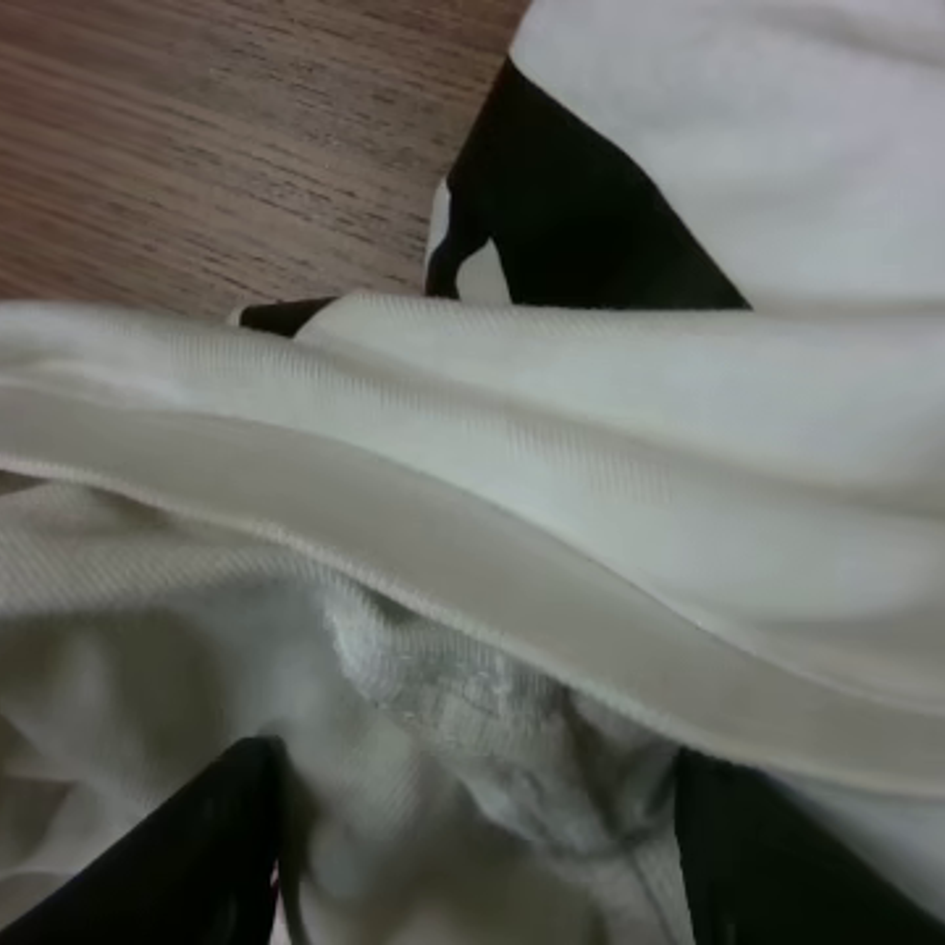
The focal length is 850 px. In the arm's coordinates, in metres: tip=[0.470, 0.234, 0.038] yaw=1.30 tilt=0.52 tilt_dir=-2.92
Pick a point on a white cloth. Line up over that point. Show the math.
White cloth: at (891, 536)
Going straight down, the gripper lands at: (494, 782)
Gap right in the picture ≈ 0.040 m
Gap up in the picture ≈ 0.029 m
Picture right, in the arm's axes = (cos(yaw), sin(yaw)) = (cos(1.30), sin(1.30)) = (0.267, 0.964)
Picture up, in the arm's axes = (-sin(yaw), cos(yaw)) = (-0.964, 0.267)
Move = gap right × picture right + gap up × picture up = 0.040 × (0.267, 0.964) + 0.029 × (-0.964, 0.267) = (-0.017, 0.046) m
Goal = tip + move = (0.470, 0.234) + (-0.017, 0.046) = (0.453, 0.280) m
Distance to move = √((-0.017)² + 0.046²) = 0.049 m
Lined up before moving (within 0.02 m)? 0.049 ≥ 0.02, so no
